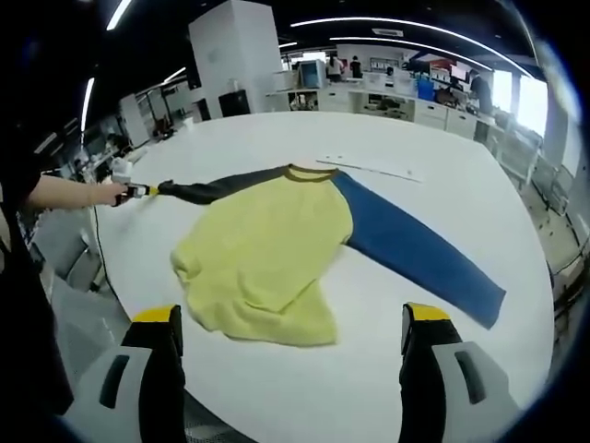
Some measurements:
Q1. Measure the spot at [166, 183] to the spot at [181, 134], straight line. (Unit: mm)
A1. Approximately 969 mm.

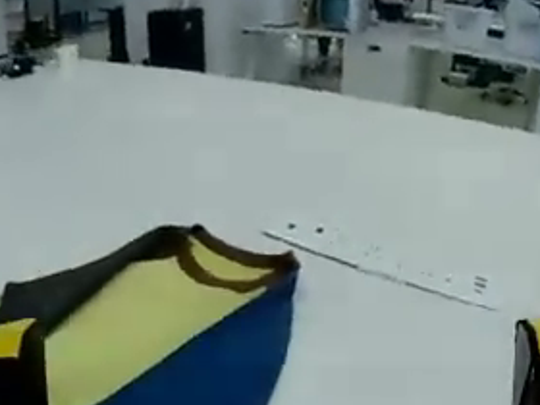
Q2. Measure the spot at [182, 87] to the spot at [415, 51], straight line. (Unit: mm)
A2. Approximately 1675 mm.

